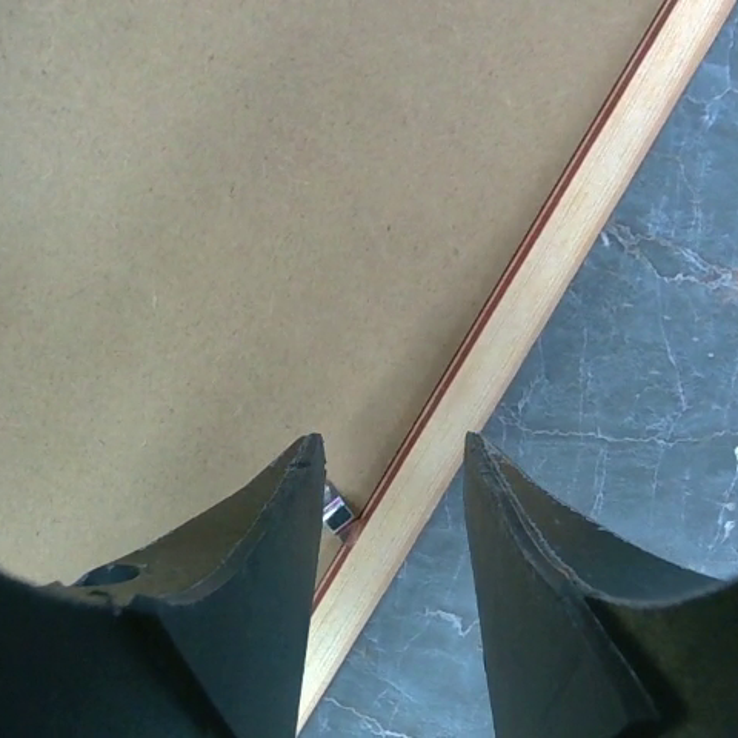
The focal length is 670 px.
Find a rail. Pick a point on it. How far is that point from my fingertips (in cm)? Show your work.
Where the fingertips would meet: at (392, 448), depth ≈ 14.9 cm
Rail: at (565, 216), depth ≈ 18.2 cm
Forward = object depth − fingertip depth = 18.2 − 14.9 = 3.3 cm
Right of the fingertips ≈ 4.7 cm
Down from the fingertips ≈ -6.0 cm
Distance = √(forward² + right² + down²) = √(3.3² + 4.7² + (-6.0)²) = 8.3 cm
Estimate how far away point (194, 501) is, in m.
0.174
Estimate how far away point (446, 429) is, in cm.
18.5
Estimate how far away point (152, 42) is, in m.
0.160
